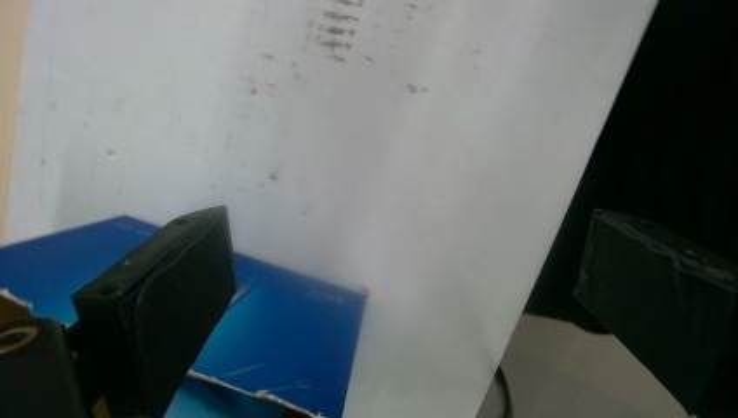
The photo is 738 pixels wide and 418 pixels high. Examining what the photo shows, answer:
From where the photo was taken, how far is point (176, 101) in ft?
1.10

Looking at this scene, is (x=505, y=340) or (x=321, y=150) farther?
(x=505, y=340)

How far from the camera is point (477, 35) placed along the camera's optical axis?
0.31 metres

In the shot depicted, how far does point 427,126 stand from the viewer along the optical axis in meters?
0.33

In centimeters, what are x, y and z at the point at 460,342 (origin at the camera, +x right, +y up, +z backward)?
(8.8, -12.9, -36.6)

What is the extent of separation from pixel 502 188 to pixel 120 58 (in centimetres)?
35.5

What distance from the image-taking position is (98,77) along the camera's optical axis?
335 mm

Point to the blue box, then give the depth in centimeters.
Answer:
(288, 340), 25.6 centimeters

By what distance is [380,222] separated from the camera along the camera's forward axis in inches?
13.60

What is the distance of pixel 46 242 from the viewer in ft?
0.90

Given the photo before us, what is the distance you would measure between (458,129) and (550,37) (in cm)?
10.3

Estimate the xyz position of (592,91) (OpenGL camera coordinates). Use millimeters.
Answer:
(187, 99, -314)

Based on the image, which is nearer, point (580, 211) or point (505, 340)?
point (505, 340)

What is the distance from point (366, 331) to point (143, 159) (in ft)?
0.87

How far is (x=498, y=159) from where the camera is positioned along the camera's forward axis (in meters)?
0.33

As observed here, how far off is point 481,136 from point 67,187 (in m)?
0.39

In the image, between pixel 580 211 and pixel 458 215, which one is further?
pixel 580 211

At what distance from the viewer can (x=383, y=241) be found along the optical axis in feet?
1.15
